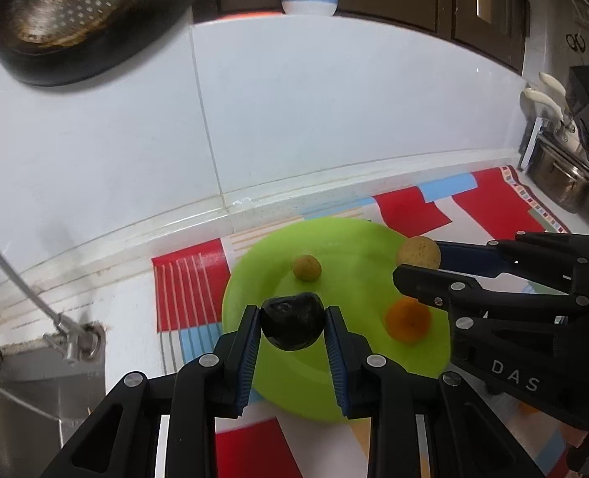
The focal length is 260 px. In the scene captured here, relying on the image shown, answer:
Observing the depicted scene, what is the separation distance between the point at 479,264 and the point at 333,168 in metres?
0.220

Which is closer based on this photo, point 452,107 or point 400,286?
point 400,286

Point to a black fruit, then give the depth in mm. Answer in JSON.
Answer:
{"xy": [292, 325], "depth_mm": 102}

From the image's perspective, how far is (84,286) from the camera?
0.245 metres

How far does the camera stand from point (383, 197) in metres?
0.333

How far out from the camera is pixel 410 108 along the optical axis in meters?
0.281

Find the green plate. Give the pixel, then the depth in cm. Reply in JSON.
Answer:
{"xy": [278, 386], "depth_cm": 16.8}

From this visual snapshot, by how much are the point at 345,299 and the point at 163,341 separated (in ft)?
0.579

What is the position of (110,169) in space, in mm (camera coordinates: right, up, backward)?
(-181, 70, -199)

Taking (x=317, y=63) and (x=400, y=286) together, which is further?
(x=317, y=63)

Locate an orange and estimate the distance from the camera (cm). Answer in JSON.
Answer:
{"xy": [407, 322], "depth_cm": 18.1}

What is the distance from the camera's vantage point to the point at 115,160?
196 mm

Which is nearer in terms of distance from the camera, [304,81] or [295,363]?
[295,363]

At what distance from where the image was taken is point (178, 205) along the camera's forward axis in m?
0.259

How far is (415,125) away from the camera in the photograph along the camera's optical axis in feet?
0.988

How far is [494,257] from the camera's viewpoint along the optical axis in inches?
4.32

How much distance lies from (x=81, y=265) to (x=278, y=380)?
268mm

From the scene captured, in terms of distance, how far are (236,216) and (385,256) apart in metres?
0.170

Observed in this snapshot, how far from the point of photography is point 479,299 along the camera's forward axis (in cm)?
8.1

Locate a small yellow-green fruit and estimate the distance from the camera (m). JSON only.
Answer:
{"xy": [307, 268], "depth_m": 0.242}

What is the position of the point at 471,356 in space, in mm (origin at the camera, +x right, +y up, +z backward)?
(58, -37, -62)

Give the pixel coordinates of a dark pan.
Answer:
(82,10)
